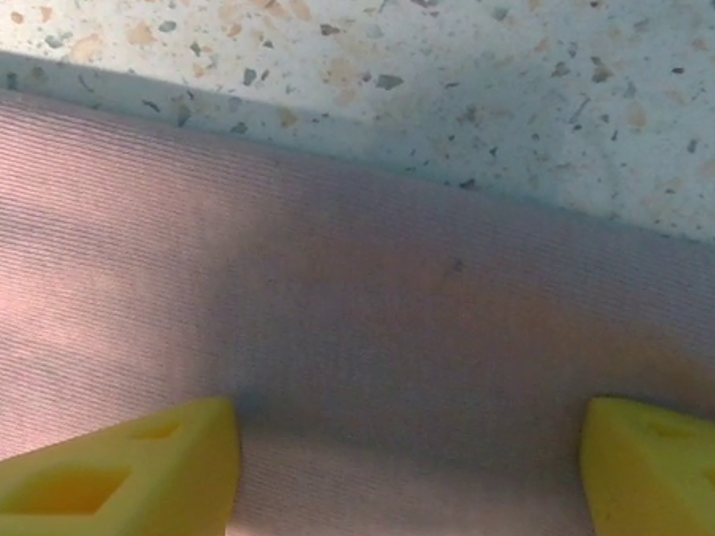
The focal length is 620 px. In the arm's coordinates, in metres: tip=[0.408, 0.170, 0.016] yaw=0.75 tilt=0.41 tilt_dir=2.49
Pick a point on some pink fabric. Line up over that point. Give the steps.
Pink fabric: pixel (368, 336)
Spot straight below the gripper: (410, 422)
Error right in the image: about -0.007 m
Error up in the image: about 0.013 m
Image right, in the arm's axes = (cos(yaw), sin(yaw)) = (cos(0.75), sin(0.75)) = (0.732, 0.682)
Image up, in the arm's axes = (-sin(yaw), cos(yaw)) = (-0.682, 0.732)
Move = error right * image right + error up * image up = -0.007 * (0.732, 0.682) + 0.013 * (-0.682, 0.732) = (-0.014, 0.005) m
Goal = tip + move = (0.408, 0.170) + (-0.014, 0.005) = (0.394, 0.175) m
Length of the move = sqrt((-0.014)^2 + 0.005^2) = 0.015 m
Lined up to begin with (within 0.02 m)? 0.015 < 0.02, so yes
